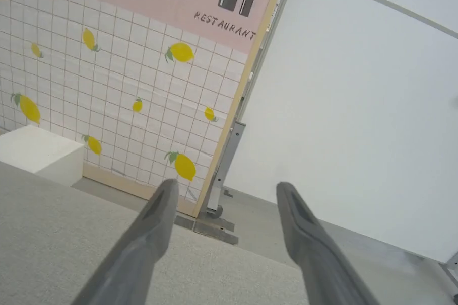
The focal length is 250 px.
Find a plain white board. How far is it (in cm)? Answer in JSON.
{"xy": [374, 136], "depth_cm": 90.8}
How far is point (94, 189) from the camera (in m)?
0.91
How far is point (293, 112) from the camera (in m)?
0.91
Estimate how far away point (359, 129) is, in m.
0.90
